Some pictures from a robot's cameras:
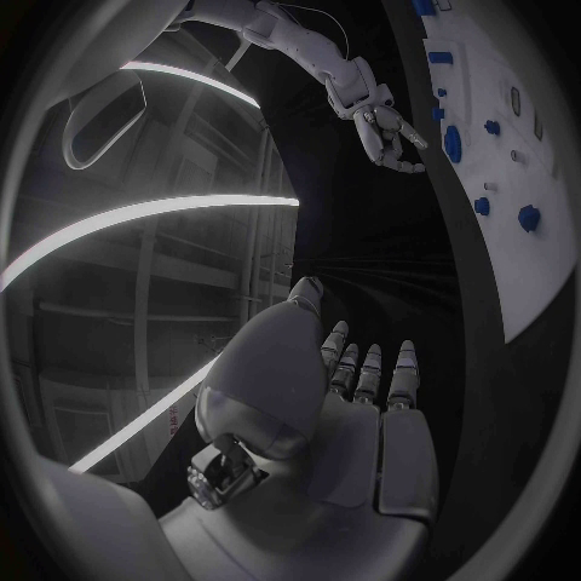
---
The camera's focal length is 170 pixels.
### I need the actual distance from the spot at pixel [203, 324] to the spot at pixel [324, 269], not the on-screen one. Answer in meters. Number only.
2.03

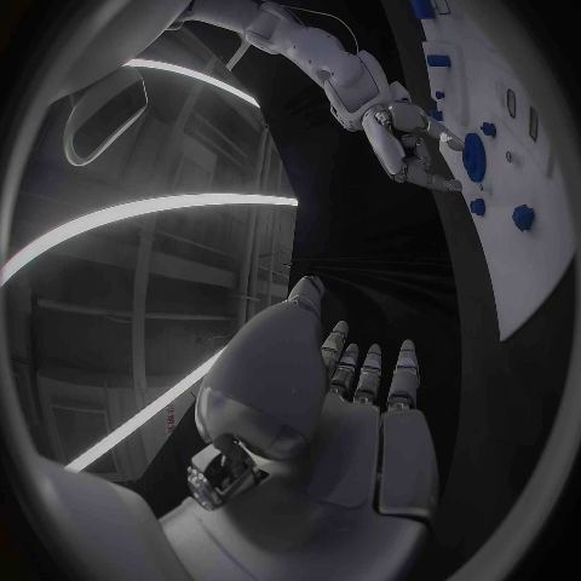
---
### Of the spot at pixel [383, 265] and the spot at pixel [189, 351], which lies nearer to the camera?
spot at pixel [383, 265]

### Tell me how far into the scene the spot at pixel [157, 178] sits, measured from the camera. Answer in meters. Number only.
1.50

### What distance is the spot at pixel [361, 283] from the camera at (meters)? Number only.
1.01

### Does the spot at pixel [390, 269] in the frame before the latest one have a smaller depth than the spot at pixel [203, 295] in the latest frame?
Yes

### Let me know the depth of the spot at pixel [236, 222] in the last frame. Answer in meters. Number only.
2.62

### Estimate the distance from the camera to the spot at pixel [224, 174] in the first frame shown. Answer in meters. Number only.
2.49

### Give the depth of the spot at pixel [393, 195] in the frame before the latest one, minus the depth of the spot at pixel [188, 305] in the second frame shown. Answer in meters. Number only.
-1.18

